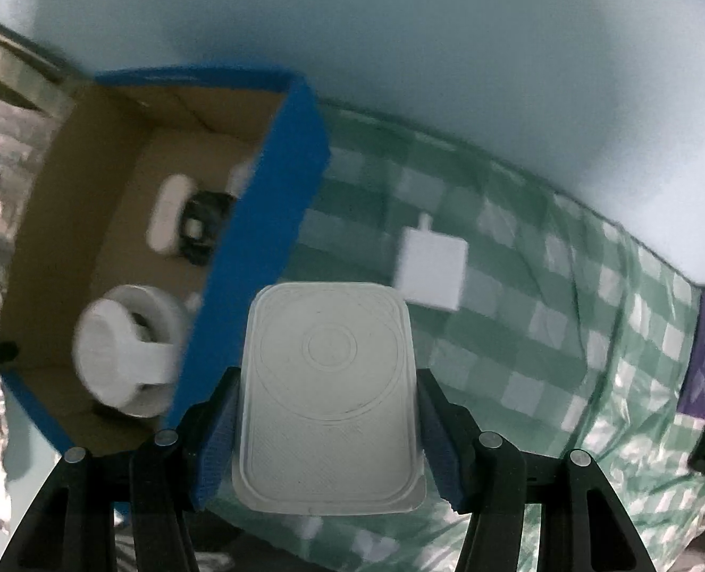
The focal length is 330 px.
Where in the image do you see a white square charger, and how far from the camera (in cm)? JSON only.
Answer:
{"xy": [430, 269], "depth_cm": 22.2}

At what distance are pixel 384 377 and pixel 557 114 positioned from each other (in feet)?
0.67

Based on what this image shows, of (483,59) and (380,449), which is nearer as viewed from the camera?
(380,449)

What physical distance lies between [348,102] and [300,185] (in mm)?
107

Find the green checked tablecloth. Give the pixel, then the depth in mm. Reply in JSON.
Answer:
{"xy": [552, 332], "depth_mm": 231}

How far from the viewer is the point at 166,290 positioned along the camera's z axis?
0.880 ft

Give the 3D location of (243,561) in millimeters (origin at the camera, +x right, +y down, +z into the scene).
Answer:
(-101, 268, 220)

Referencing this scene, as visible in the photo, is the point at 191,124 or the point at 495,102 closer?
the point at 495,102

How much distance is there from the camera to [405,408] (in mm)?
100

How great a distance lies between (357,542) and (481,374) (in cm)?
18.4

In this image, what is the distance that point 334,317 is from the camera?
11.2cm

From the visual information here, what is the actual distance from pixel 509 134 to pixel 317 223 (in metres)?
0.17

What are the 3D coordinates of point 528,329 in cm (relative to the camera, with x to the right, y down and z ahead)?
(14.2, 3.4, 23.4)

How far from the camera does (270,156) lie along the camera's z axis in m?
0.16

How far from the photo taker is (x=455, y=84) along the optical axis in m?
0.19

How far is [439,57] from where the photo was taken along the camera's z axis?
0.17 meters

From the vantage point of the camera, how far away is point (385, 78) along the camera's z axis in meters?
0.21

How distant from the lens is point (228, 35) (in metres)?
0.20

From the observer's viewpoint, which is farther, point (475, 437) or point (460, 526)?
point (460, 526)
